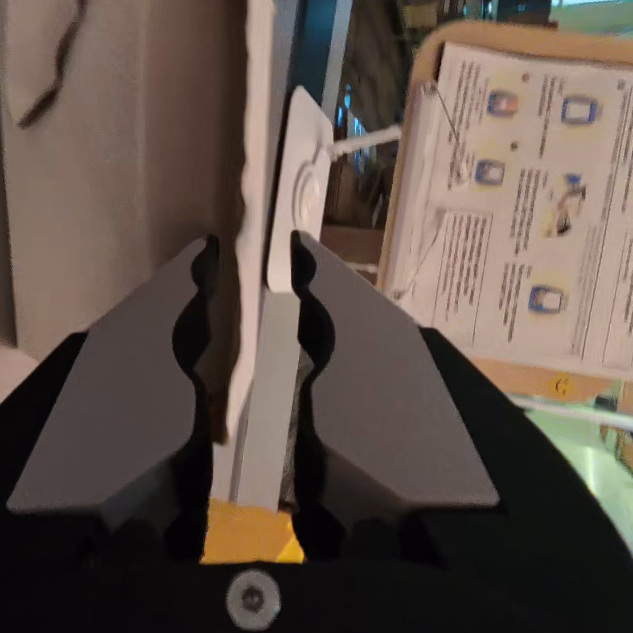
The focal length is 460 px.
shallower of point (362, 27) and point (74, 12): point (74, 12)
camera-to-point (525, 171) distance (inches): 17
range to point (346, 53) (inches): 120
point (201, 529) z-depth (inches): 13
